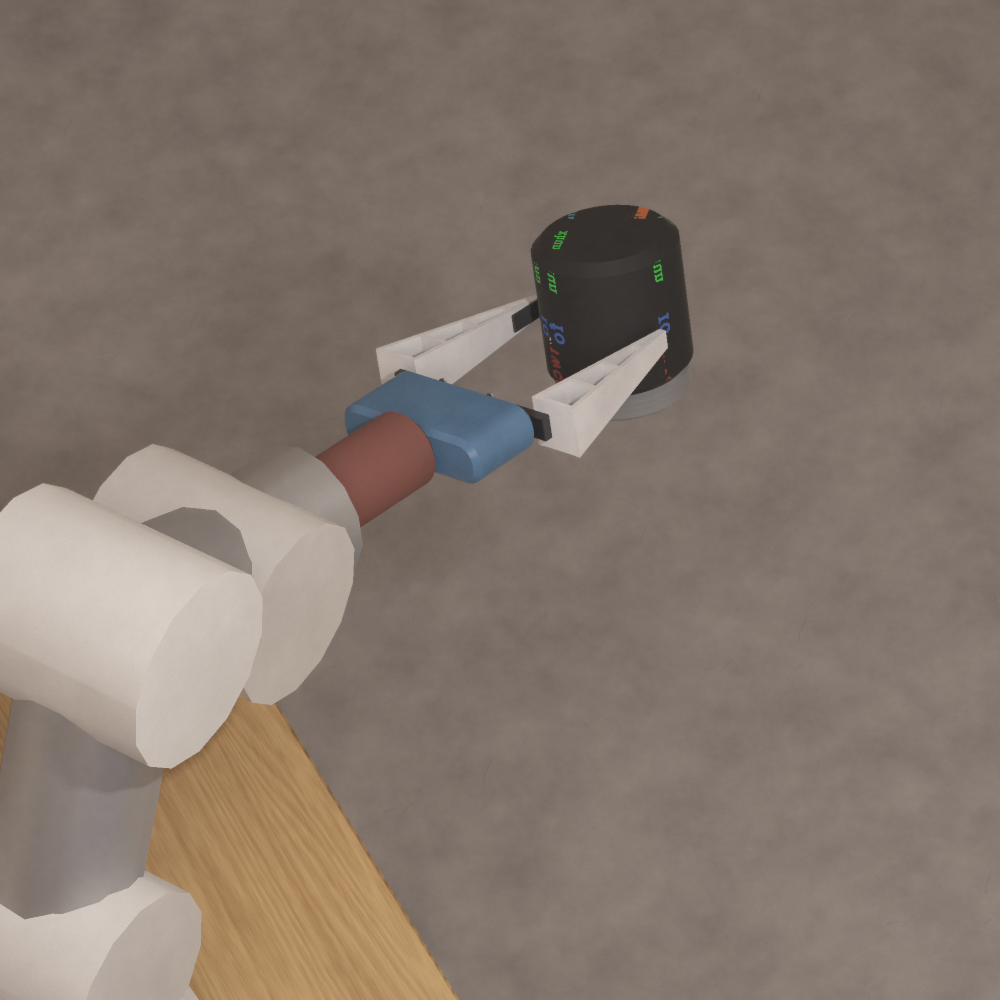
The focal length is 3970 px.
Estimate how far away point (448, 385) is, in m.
2.091
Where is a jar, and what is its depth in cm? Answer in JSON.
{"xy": [614, 298], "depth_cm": 211.9}
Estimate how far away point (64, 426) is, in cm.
342.1
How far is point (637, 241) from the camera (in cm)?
213.0
